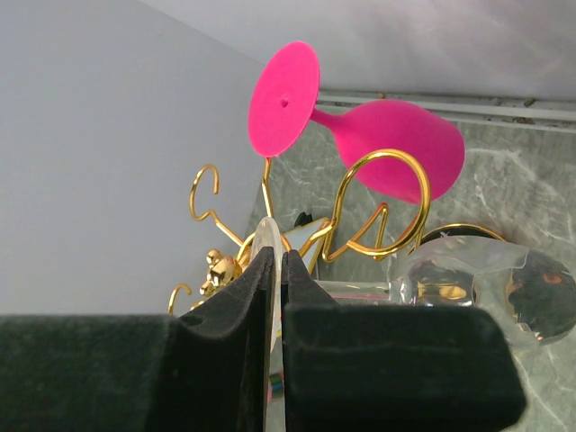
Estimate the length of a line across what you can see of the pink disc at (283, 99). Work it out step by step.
Physical size: about 7.2 cm
Edges: (259, 153), (308, 45)
Apparent size = sqrt((308 - 259)^2 + (153 - 45)^2) = 119 px
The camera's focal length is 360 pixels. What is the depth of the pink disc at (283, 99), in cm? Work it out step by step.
Distance from the camera = focal length * physical size / apparent size = 360 * 7.2 / 119 = 21.8 cm
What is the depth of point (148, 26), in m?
0.556
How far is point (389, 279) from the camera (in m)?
0.498
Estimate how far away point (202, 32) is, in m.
0.599
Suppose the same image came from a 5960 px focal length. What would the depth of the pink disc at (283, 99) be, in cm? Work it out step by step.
Distance from the camera = focal length * physical size / apparent size = 5960 * 7.2 / 119 = 360.6 cm
